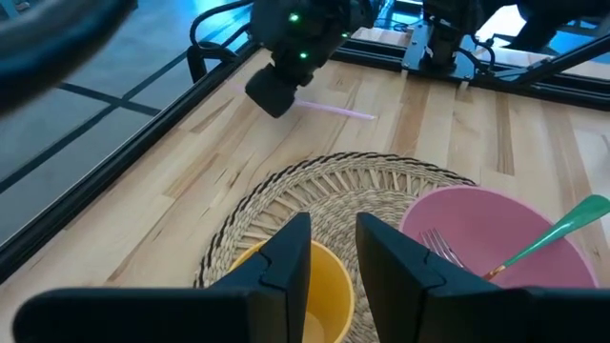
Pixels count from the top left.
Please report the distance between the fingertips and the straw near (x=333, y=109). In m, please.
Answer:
The straw near (x=333, y=109) is 0.432 m away.
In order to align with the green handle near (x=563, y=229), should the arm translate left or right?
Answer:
Going by the photo, right.
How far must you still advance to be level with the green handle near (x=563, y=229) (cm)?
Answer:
That'd be 13.1 cm.
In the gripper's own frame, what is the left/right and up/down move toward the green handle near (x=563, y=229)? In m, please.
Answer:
Go 0.207 m to the right and 0.077 m down.
